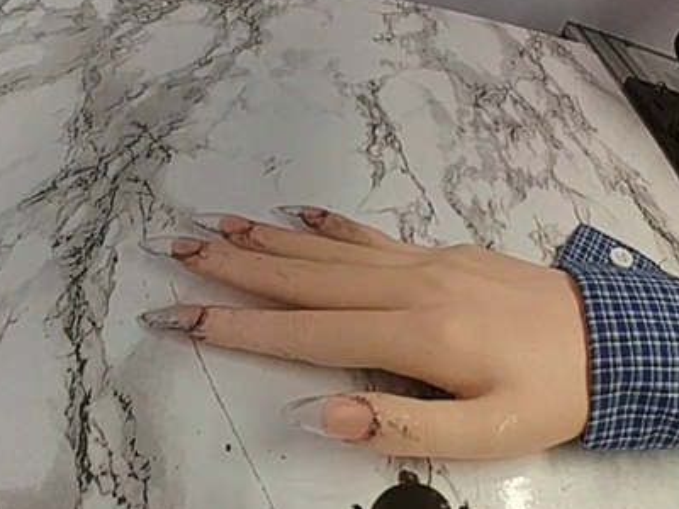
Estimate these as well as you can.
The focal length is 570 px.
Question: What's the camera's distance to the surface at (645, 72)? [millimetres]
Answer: ~470 mm

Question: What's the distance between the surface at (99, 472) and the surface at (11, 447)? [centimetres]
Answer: ~3.1 cm

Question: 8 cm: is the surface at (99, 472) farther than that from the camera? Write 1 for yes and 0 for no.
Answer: 1

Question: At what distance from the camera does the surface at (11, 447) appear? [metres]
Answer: ~0.153 m

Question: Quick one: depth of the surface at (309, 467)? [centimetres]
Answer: ~16.9 cm

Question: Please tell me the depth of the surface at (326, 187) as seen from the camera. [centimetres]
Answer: ~26.2 cm

